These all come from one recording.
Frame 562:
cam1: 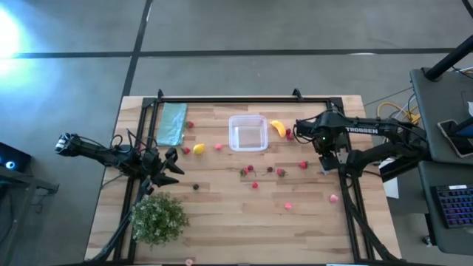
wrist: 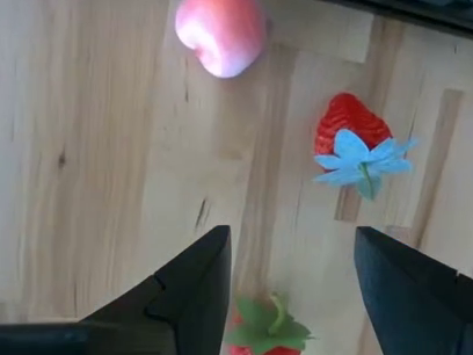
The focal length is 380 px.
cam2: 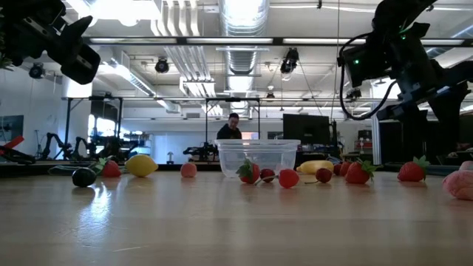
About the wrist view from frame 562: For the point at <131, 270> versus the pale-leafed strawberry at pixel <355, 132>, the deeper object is the point at <131, 270>.
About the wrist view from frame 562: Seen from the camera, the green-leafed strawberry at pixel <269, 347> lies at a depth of 15.6 cm.
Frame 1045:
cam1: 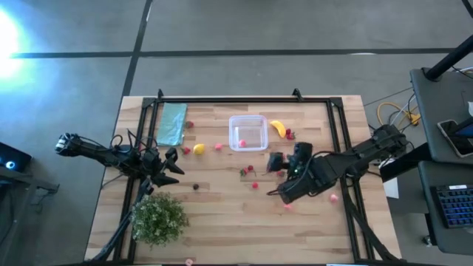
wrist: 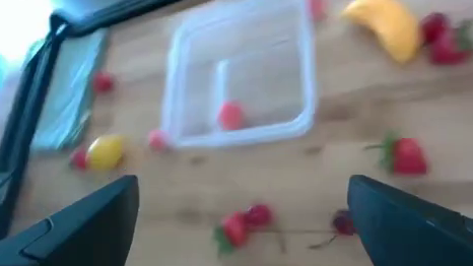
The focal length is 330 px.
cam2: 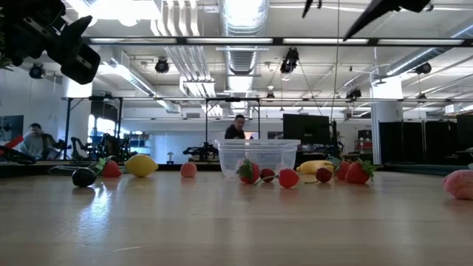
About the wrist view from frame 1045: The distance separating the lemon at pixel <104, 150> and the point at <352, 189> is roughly 41.1 cm.
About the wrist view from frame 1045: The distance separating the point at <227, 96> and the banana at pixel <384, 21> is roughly 19.6 cm.
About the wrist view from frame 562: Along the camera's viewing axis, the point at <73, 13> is 15.0 cm out.
